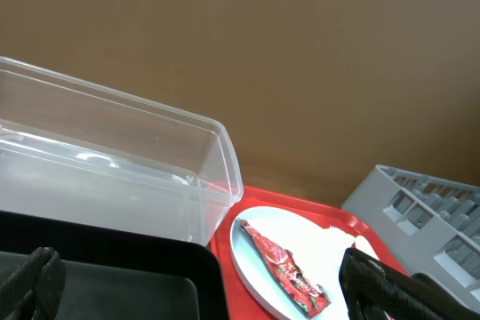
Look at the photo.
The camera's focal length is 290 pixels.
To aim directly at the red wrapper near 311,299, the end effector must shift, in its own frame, down.
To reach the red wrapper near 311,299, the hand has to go right.
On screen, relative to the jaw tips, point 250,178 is higher.
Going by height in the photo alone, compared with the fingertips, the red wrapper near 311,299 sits lower.
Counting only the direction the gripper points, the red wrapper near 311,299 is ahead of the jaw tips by 14.1 centimetres.
